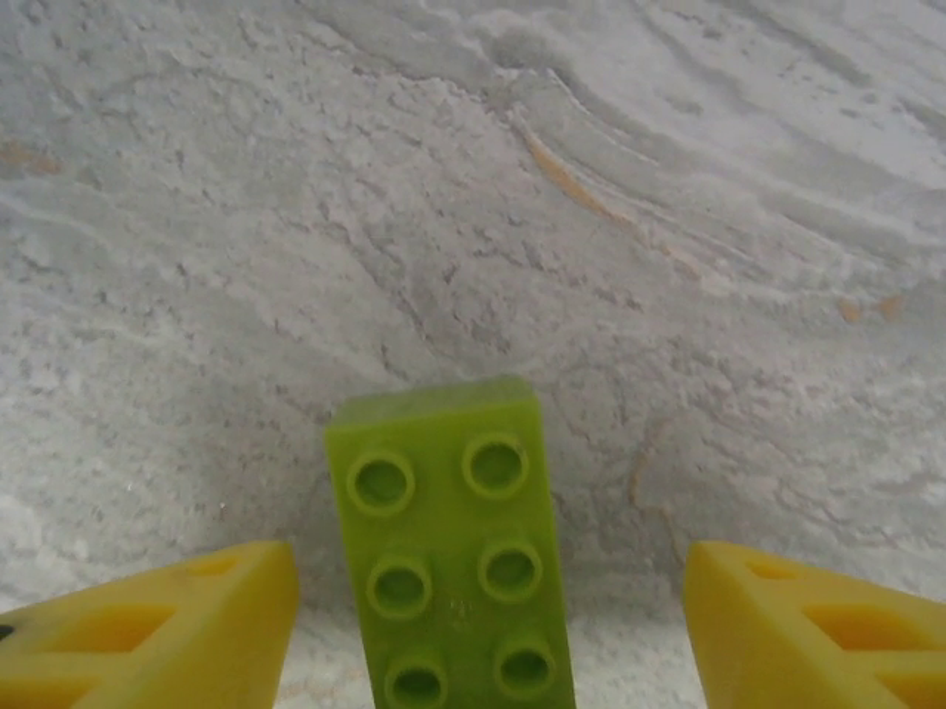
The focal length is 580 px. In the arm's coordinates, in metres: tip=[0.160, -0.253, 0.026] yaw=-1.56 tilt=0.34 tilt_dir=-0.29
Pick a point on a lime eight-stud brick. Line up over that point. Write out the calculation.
Lime eight-stud brick: at (438, 468)
Going straight down, the gripper lands at: (488, 573)
Offset right in the image ≈ -0.008 m
Offset up in the image ≈ 0.020 m
Image right, in the arm's axes = (cos(yaw), sin(yaw)) = (cos(-1.56), sin(-1.56)) = (0.011, -1.000)
Image up, in the arm's axes = (-sin(yaw), cos(yaw)) = (1.000, 0.011)
Move = offset right × image right + offset up × image up = -0.008 × (0.011, -1.000) + 0.020 × (1.000, 0.011) = (0.020, 0.008) m
Target = tip + move = (0.160, -0.253) + (0.020, 0.008) = (0.180, -0.245) m
Distance to move = √(0.020² + 0.008²) = 0.022 m
Already lined up (within 0.02 m)? 0.022 ≥ 0.02, so no
